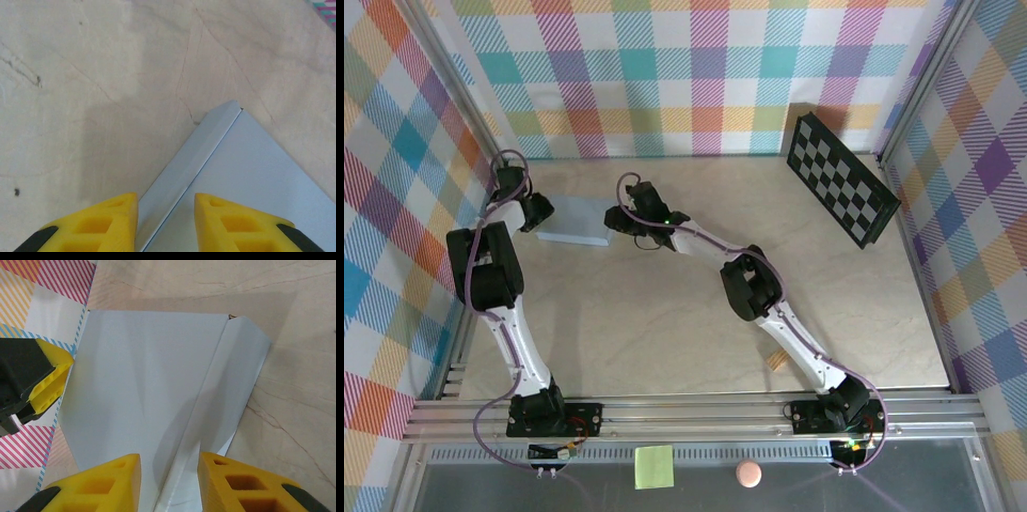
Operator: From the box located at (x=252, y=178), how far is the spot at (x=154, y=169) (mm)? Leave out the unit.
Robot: 55
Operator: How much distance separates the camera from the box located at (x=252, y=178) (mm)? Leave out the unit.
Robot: 111
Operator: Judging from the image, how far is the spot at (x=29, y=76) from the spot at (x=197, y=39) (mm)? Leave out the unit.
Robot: 106
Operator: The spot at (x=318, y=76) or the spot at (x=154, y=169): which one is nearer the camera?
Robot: spot at (x=154, y=169)
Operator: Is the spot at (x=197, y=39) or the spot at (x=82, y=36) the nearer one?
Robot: spot at (x=82, y=36)
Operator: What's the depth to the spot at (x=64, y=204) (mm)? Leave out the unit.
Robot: 106
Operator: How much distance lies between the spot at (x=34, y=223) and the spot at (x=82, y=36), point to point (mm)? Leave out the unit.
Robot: 103
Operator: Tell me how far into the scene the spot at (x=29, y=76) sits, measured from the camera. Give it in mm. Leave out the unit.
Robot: 107
